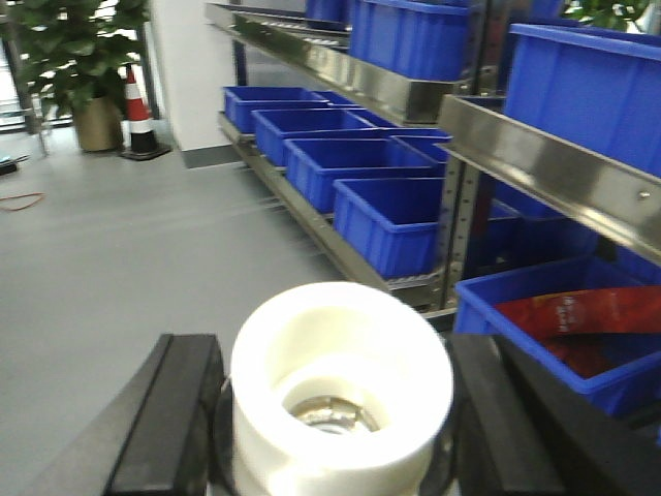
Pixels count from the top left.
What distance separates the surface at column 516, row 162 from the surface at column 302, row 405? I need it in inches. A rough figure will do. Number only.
34
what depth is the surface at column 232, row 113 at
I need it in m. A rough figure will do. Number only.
2.51
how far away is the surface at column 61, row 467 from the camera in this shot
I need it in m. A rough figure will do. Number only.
0.07
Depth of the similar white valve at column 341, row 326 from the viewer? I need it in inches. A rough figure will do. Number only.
4
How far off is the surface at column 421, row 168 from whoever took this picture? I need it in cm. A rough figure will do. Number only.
175
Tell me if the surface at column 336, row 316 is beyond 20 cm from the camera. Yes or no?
no
